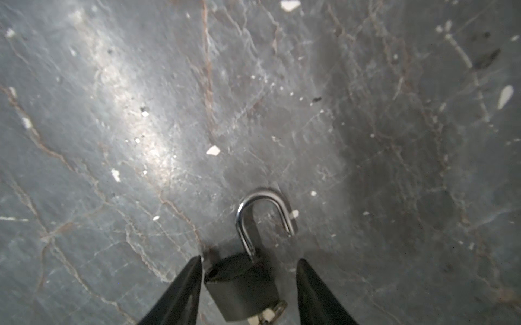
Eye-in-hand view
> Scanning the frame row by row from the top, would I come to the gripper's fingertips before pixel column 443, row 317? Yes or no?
yes
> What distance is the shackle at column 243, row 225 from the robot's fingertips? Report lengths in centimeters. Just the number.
2.0
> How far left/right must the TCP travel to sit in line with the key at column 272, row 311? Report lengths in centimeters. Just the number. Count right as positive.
1.4
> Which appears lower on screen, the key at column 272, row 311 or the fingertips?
the key at column 272, row 311
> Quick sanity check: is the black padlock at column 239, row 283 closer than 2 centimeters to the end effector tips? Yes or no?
yes
